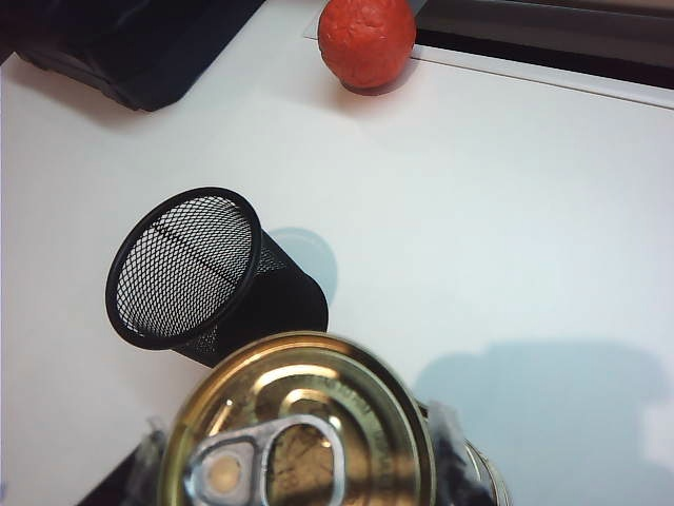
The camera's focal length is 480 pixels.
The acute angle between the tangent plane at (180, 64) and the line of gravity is 4°.
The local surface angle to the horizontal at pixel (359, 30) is 40°.
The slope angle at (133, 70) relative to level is 89°.
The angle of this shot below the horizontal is 54°.
